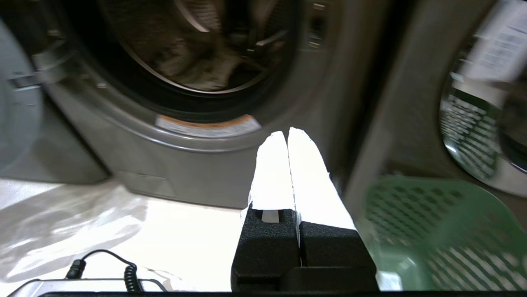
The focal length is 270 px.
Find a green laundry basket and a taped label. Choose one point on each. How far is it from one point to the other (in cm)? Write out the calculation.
Green laundry basket: pixel (443, 236), depth ≈ 63.8 cm
Taped label: pixel (244, 125), depth ≈ 59.9 cm
Offset across the image ≈ 54.8 cm
Depth offset = 63.8 − 59.9 = 3.9 cm
Straight-line distance = √(offset across the image² + depth offset²) = √(54.8² + 3.9²) = 54.9 cm
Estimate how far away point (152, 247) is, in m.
0.773
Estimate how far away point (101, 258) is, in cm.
75.6
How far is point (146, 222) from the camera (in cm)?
82.5
